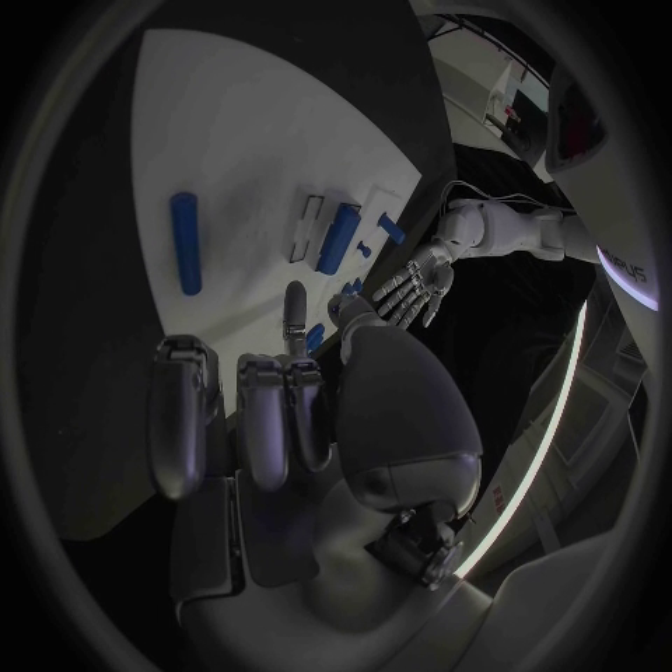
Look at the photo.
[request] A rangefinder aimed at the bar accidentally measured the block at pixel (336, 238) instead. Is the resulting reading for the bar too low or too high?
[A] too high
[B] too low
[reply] A
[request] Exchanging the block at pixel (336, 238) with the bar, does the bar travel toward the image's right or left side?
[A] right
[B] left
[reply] A
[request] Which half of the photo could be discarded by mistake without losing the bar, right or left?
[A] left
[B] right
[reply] B
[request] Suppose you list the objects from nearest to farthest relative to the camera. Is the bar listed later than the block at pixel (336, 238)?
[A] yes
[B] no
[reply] B
